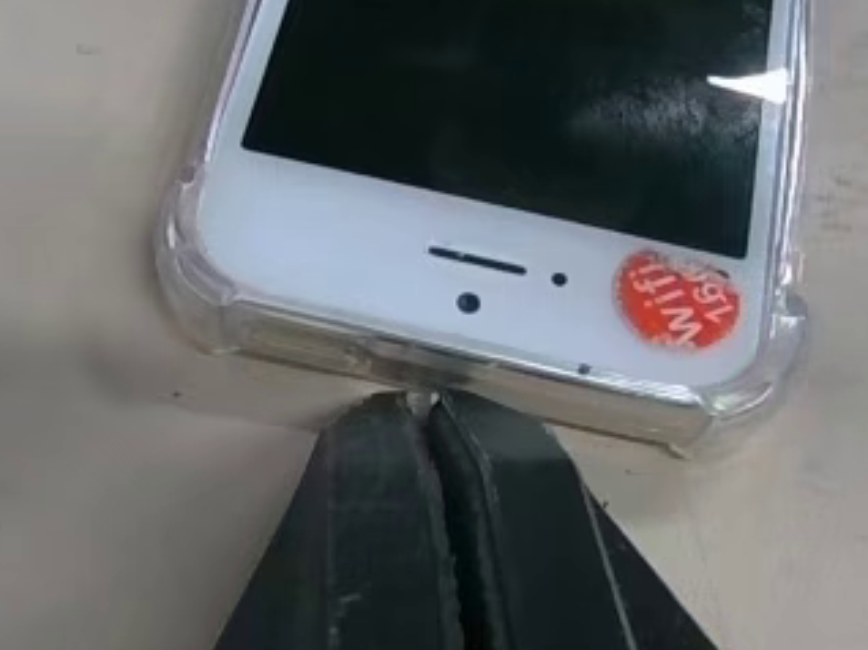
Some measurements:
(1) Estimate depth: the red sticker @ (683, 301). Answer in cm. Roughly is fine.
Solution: The camera is 10 centimeters from the red sticker @ (683, 301).
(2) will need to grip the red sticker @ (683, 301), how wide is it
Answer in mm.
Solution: About 12 millimeters, judging by the image.
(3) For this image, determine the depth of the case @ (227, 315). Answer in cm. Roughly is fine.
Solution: About 10 centimeters.
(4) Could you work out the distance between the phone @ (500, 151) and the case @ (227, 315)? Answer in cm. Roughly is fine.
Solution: About 3 centimeters apart.
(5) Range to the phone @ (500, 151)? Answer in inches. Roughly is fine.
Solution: Its depth is about 4 inches.
